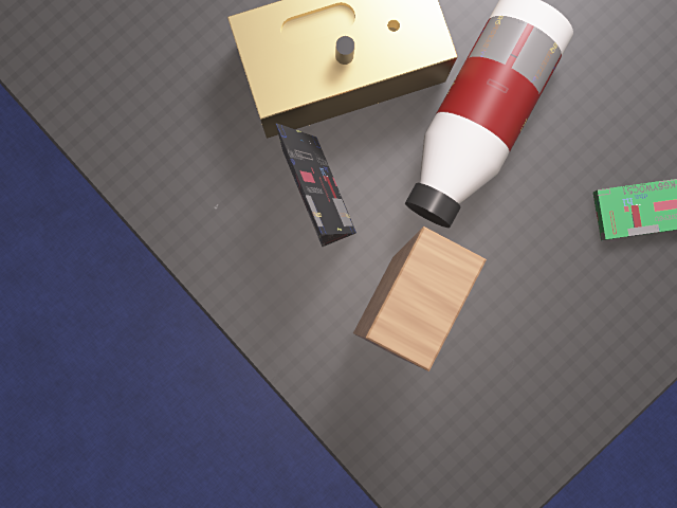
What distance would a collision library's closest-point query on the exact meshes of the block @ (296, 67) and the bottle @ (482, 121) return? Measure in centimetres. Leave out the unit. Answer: 0.5
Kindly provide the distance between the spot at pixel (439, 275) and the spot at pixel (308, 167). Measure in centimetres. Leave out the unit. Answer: 14.4
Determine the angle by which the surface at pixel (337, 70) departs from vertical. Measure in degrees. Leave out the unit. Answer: 89
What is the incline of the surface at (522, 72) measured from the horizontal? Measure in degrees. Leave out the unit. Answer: 17
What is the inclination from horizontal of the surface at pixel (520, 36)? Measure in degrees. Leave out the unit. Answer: 8
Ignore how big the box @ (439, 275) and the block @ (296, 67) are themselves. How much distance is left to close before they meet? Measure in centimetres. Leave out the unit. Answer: 9.3
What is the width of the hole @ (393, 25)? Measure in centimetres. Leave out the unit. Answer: 0.7
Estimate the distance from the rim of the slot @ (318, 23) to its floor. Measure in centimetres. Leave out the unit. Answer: 0.4
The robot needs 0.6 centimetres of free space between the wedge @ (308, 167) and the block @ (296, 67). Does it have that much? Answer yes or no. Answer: Yes.
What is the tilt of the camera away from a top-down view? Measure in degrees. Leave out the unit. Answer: 5
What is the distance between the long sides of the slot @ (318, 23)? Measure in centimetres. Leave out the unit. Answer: 1.6
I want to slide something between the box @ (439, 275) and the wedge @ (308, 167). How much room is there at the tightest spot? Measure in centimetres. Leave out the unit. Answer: 2.6
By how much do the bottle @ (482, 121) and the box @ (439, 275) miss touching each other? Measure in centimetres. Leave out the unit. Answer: 2.8
